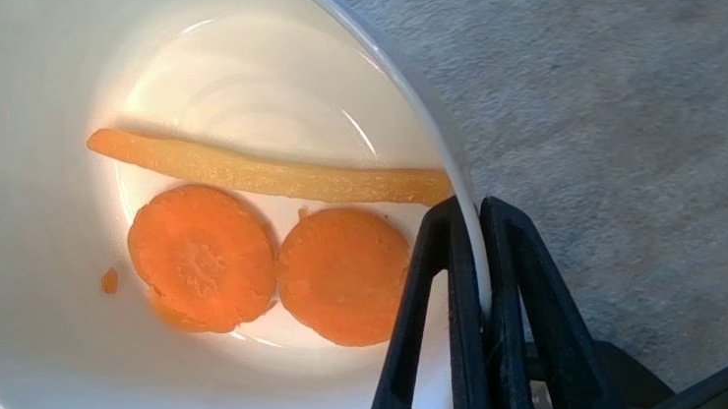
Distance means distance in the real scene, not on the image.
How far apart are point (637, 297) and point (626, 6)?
335 millimetres

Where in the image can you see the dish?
(117, 216)

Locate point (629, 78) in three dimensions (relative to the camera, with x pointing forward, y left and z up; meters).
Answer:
(0.681, -0.293, 0.140)

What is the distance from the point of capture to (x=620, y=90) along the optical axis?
68.9 centimetres

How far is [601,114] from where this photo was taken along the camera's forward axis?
2.306 ft

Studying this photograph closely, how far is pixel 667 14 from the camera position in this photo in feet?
2.125

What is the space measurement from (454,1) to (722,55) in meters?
0.296

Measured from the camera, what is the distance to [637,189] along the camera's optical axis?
0.708 metres

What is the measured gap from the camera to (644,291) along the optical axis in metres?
0.727

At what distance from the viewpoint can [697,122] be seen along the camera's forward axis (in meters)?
0.675

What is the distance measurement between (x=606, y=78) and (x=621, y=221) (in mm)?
167

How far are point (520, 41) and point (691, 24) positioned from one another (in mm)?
179

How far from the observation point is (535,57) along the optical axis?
2.302 ft

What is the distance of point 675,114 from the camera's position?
26.76 inches

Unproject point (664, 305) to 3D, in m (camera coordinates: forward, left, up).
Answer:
(0.722, -0.361, -0.121)
